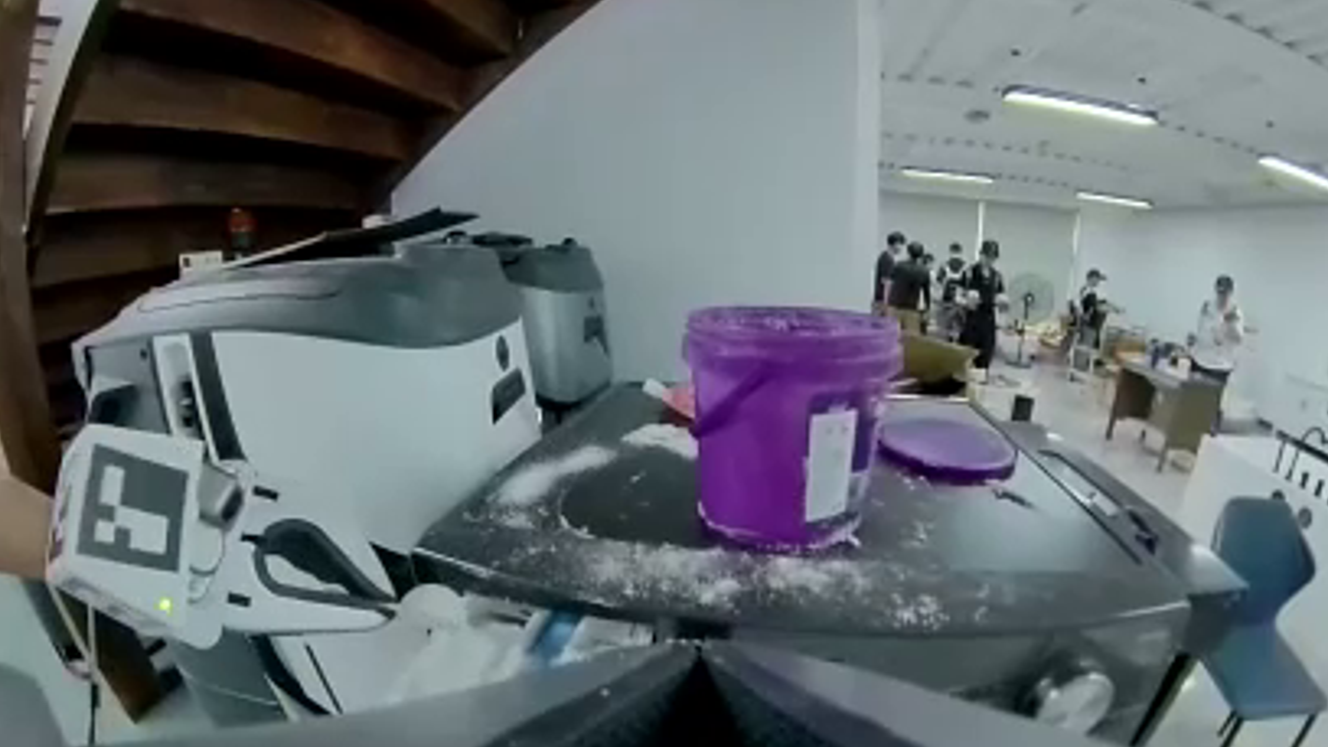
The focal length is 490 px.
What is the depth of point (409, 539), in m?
0.55
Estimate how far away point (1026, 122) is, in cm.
372.2
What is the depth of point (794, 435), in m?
0.32
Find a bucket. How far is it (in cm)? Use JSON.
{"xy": [787, 380], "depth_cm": 30.9}
